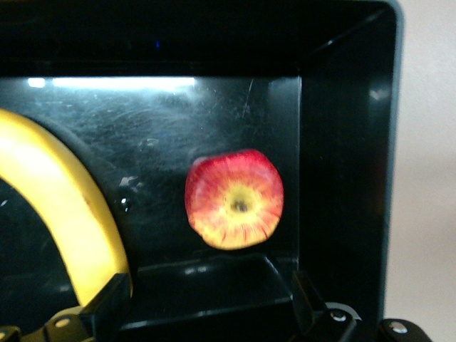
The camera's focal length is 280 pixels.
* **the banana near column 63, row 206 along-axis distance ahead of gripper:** 1.5 cm
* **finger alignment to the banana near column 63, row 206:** 9.7 cm left; 4.0 cm up
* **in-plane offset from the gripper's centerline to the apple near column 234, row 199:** 1.3 cm right; 4.5 cm up
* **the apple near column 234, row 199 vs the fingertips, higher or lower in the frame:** higher
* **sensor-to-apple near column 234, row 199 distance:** 17.6 cm
